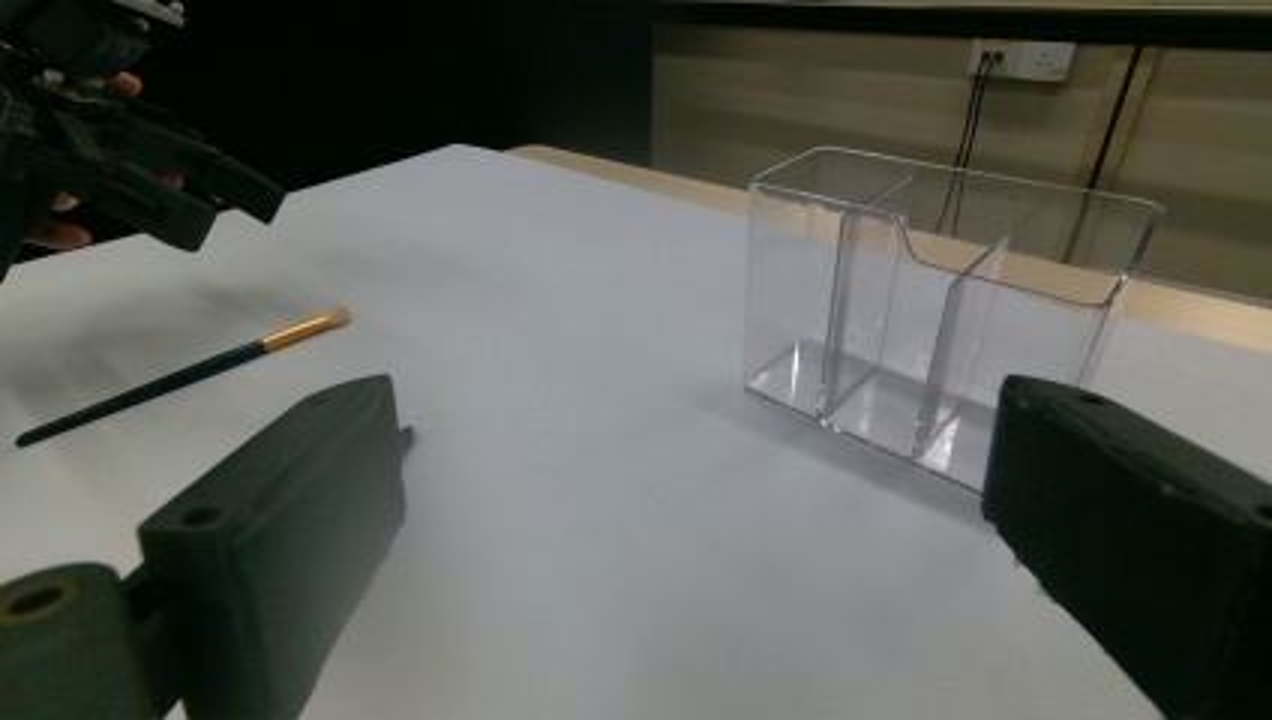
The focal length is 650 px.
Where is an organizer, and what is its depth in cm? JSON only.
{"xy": [937, 274], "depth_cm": 21.5}
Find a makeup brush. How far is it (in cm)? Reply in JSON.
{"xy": [319, 322], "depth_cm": 37.0}
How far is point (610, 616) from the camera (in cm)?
20.7
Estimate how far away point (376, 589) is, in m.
0.22
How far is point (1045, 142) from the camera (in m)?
1.27
